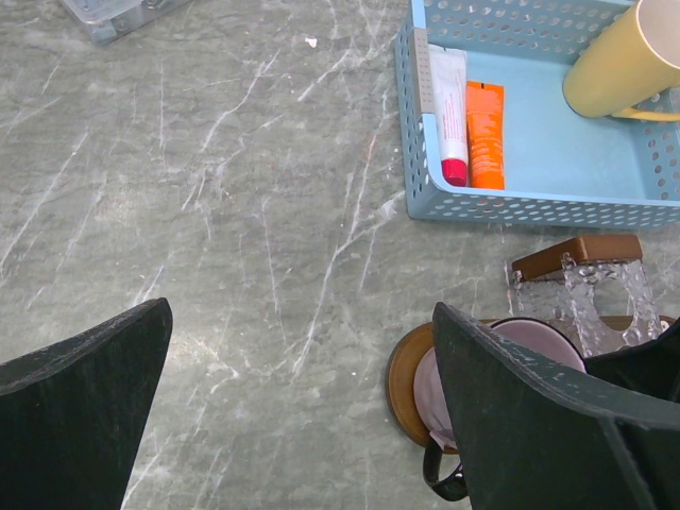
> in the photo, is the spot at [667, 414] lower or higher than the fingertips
lower
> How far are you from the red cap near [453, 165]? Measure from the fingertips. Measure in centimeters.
30.3
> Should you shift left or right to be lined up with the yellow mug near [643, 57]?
right
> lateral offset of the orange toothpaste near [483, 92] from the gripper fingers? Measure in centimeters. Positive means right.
16.8
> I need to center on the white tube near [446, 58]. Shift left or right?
right
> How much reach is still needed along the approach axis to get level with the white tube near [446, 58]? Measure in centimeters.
36.6
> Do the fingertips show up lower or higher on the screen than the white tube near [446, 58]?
lower
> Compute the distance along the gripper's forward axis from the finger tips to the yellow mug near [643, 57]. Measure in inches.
12.3
